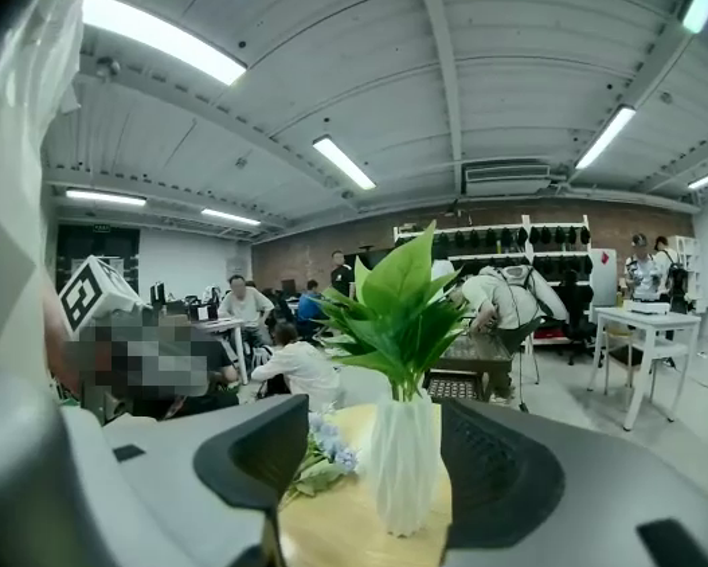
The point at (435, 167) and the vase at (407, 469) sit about 3.27 metres from each other.
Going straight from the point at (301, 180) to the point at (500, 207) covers 3.43 metres.
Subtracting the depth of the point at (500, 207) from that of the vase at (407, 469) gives -2.79 metres.
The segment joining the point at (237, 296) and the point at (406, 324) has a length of 2.82 metres.
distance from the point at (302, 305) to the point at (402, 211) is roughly 2.59 metres
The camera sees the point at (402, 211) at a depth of 3.76 metres.
